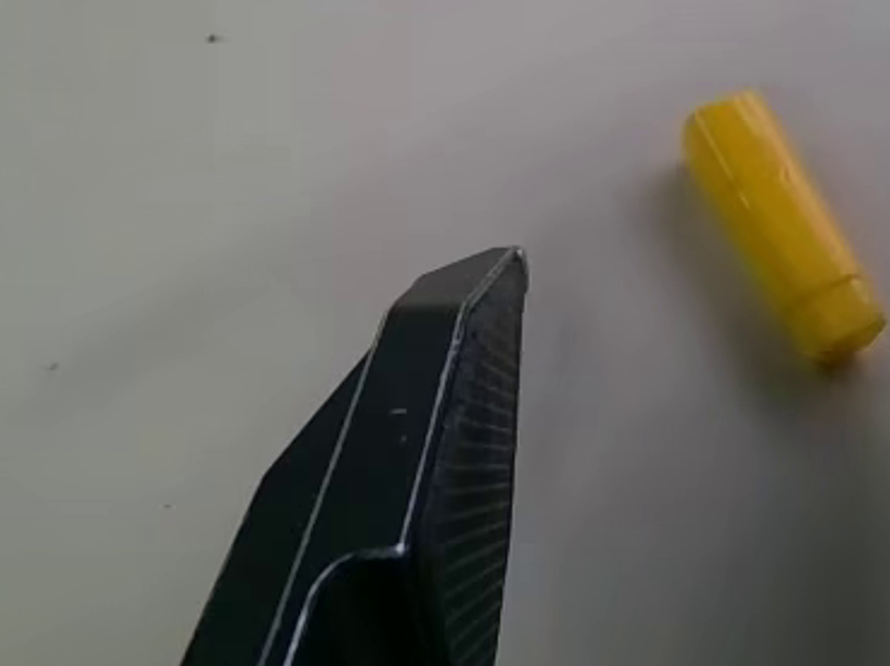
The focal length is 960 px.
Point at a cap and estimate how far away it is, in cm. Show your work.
Location: (782, 224)
Edges: (706, 105), (853, 356)
Apparent span = √((853 − 706)² + (356 − 105)²) = 291 px
Actual span ≈ 3.6 cm
Depth = focal length × actual span ÷ apparent span = 960 × 3.6 ÷ 291 = 11.9 cm
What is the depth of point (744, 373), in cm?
11.2
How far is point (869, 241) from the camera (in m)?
0.12
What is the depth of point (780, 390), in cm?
11.1
